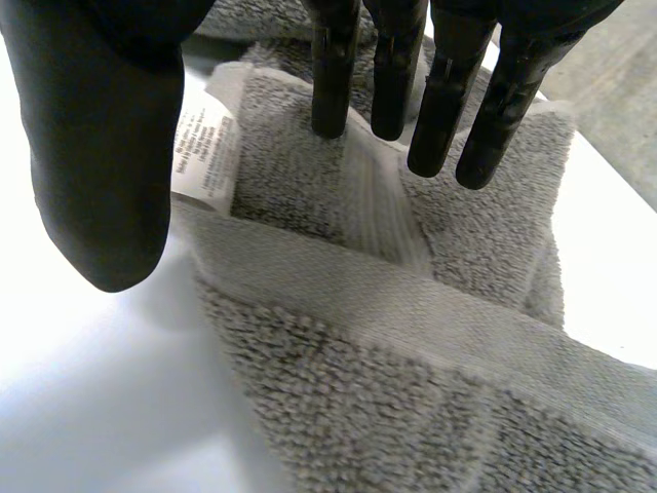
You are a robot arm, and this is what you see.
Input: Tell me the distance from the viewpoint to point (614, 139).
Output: Point (614, 139) sits about 23.6in away.
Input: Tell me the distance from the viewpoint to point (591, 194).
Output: Point (591, 194) sits about 19.4in away.
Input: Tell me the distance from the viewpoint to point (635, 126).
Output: Point (635, 126) sits about 22.8in away.
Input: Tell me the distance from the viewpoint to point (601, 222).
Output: Point (601, 222) sits about 18.1in away.
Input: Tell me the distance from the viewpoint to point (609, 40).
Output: Point (609, 40) sits about 23.1in away.
